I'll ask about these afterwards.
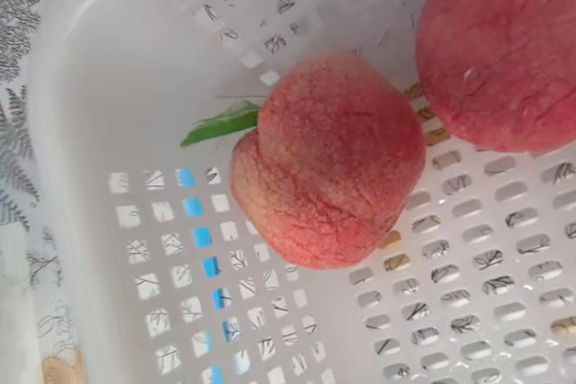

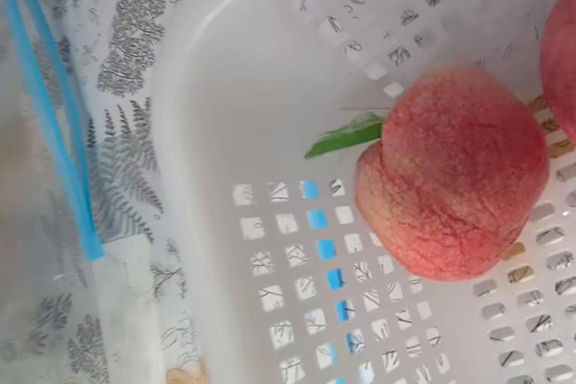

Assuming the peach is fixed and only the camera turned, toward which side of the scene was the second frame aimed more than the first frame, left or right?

left

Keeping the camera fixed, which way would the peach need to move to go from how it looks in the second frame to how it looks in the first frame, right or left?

left

